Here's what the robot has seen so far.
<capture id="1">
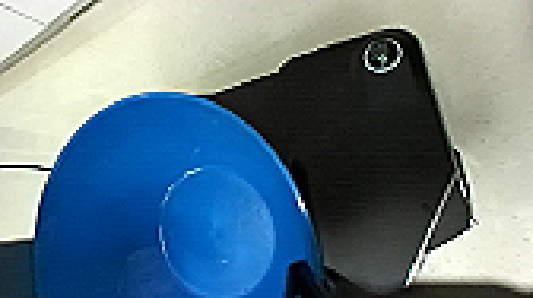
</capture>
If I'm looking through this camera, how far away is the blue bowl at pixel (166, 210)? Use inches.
8.1
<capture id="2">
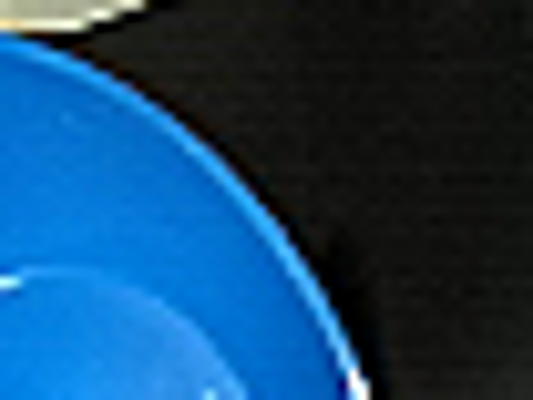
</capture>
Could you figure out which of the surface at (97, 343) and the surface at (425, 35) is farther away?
surface at (425, 35)
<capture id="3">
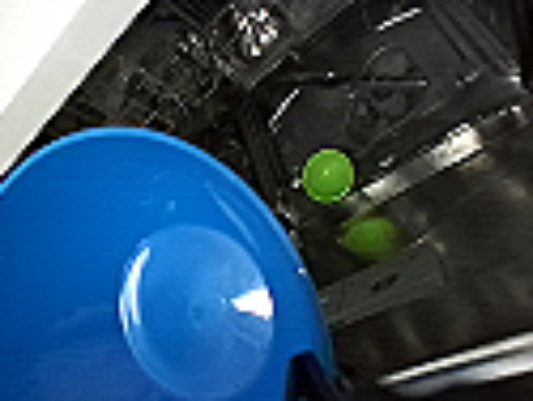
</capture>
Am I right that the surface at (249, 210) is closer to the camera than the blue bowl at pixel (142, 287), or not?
yes
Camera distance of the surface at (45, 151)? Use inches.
6.7
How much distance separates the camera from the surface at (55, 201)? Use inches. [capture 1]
7.2
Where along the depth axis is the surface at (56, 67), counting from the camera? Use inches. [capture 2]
6.0
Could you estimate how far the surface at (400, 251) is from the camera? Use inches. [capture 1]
14.3
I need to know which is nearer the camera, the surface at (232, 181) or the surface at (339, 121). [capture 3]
surface at (232, 181)
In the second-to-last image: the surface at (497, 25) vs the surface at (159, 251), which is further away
surface at (497, 25)
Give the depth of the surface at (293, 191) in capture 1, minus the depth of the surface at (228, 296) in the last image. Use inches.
-2.1
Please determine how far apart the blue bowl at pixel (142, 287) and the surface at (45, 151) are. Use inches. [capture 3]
3.5
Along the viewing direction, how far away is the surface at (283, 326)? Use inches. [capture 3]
6.5
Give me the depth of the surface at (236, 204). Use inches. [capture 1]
7.3
